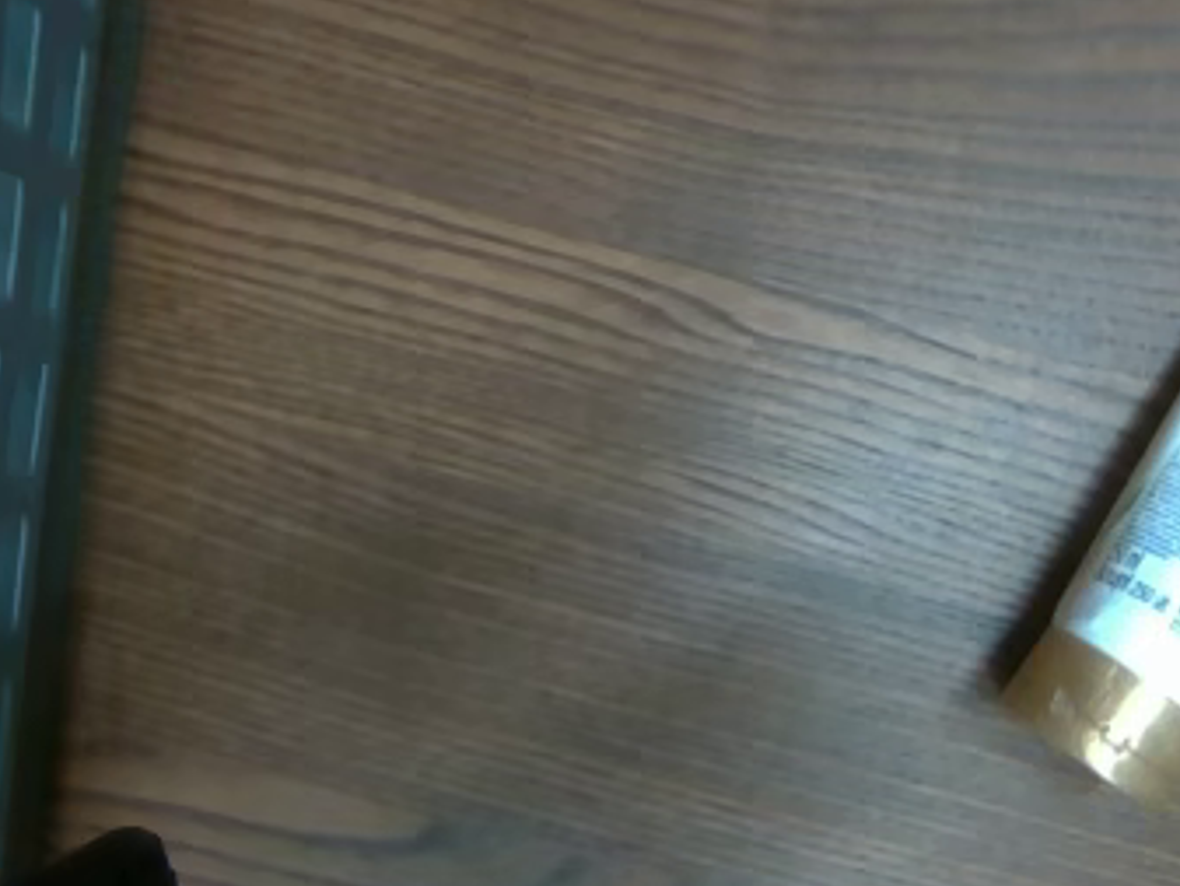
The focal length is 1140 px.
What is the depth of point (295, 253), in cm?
30.8
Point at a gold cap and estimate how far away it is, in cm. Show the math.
Pixel: (1076, 695)
Endpoints: (1079, 760), (1135, 675)
Apparent size = √((1135 - 1079)² + (760 - 675)²) = 102 px
Real size ≈ 2.4 cm
Depth = focal length · real size / apparent size = 1140 · 2.4 / 102 = 26.8 cm
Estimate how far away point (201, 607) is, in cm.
30.7
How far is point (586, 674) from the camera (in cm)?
31.0
